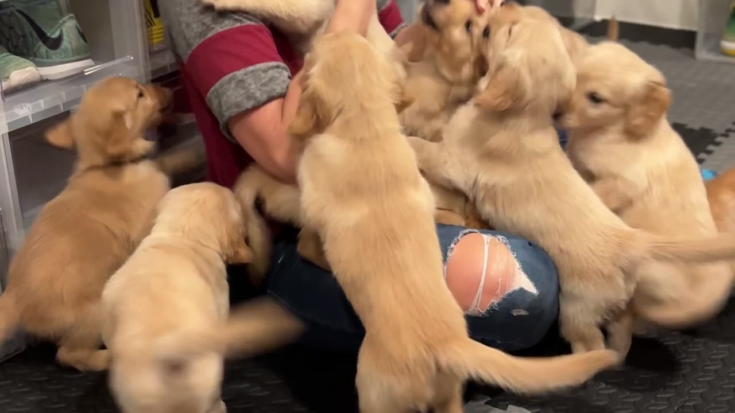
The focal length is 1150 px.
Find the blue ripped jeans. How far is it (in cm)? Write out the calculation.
Pixel: (484, 328)
Edges: (268, 292), (557, 299)
Span in the image = sqrt((557 - 268)^2 + (299 - 292)^2) = 289 px
Actual span ≈ 43.0 cm
Distance = focal length * actual span / span in the image = 1150 * 43.0 / 289 = 171.1 cm
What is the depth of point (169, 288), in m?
1.546
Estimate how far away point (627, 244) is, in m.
1.637
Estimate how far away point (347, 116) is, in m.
1.593
